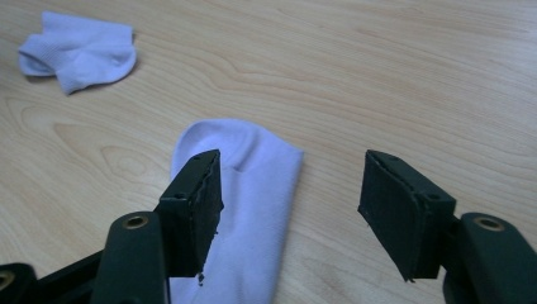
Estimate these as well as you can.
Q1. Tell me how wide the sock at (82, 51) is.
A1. approx. 9.5 cm

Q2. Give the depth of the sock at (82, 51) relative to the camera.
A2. approx. 25.7 cm

